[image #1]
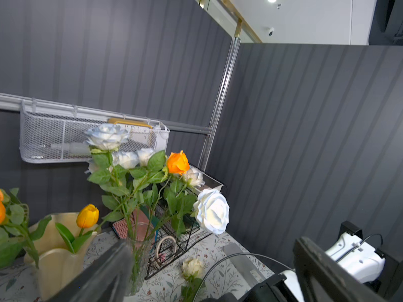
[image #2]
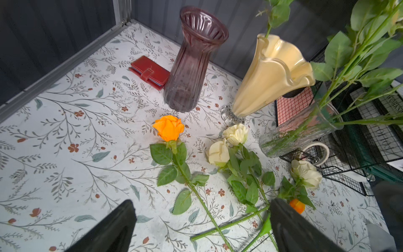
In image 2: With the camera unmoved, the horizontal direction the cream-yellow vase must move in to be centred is left.
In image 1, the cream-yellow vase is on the left.
